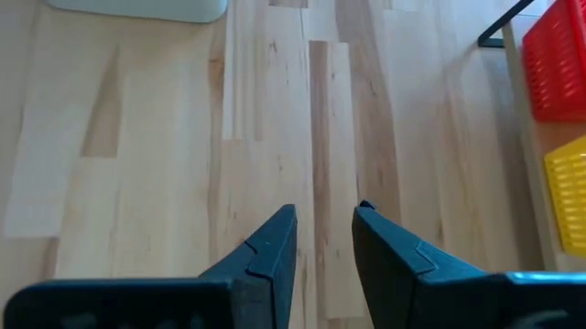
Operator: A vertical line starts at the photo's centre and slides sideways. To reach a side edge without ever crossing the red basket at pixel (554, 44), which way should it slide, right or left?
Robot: Left.
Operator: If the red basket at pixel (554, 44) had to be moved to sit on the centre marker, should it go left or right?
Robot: Left.
